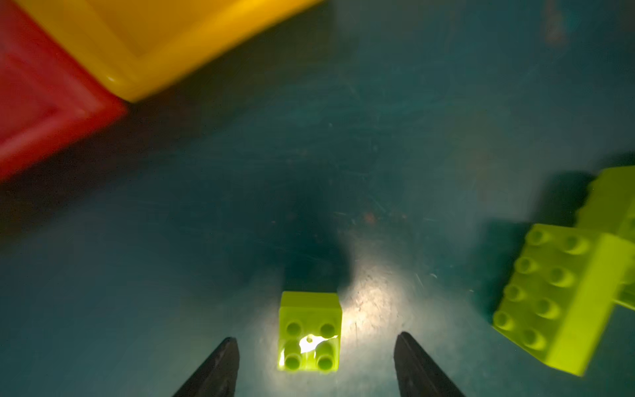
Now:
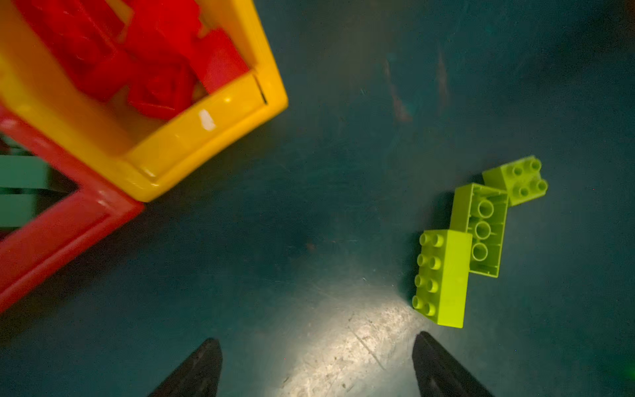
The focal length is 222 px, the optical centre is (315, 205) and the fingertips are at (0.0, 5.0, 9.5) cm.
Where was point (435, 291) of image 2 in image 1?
[552, 317]
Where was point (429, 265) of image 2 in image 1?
[546, 278]
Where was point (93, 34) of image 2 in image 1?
out of view
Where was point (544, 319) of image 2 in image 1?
out of view
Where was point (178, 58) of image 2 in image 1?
out of view
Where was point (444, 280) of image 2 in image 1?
[576, 306]
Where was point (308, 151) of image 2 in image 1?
[392, 68]
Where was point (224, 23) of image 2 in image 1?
out of view
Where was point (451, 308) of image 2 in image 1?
[572, 346]
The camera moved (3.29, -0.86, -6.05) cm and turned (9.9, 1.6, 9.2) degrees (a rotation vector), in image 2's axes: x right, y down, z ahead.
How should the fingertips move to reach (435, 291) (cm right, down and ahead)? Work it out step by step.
Same point in image 1: (552, 317)
Lens distortion: small
Corrected for the turn = (552, 317) rotated by (-9.9, -1.6, -9.2) degrees = (579, 322)
Shift in x = 579 - 435 = 144 px
Pixels from centre = 579 - 315 = 264 px
Depth = (focal length * move right - pixels from centre * move ahead) / shift = (222 * 3.29 - 264 * (-6.05)) / 144 = (730.38 - (-1597.2)) / 144 = 2327.58 / 144 = 16.2 cm
Right of the camera: about 8.8 cm
Down from the camera: about 5.9 cm
Offset = (right, down, depth) - fingertips = (8.8, 5.9, 16.2) - (0.0, 5.0, 9.5) = (8.8, 0.9, 6.7) cm
Would the fingertips close on that exact spot? no
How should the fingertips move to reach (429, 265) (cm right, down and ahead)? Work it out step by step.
Same point in image 1: (546, 278)
Lens distortion: small
Corrected for the turn = (546, 278) rotated by (-9.9, -1.6, -9.2) degrees = (558, 280)
Shift in x = 558 - 429 = 129 px
Pixels from centre = 558 - 315 = 243 px
Depth = (focal length * move right - pixels from centre * move ahead) / shift = (222 * 3.29 - 243 * (-6.05)) / 129 = (730.38 - (-1470.15)) / 129 = 2200.53 / 129 = 17.1 cm
Right of the camera: about 8.8 cm
Down from the camera: about 4.4 cm
Offset = (right, down, depth) - fingertips = (8.8, 4.4, 17.1) - (0.0, 5.0, 9.5) = (8.8, -0.6, 7.6) cm
Would the fingertips close on that exact spot? no
